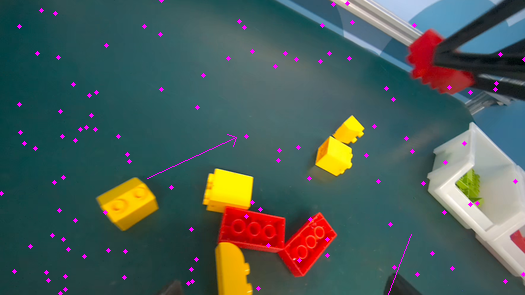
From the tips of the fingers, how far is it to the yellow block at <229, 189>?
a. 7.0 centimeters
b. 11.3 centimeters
b
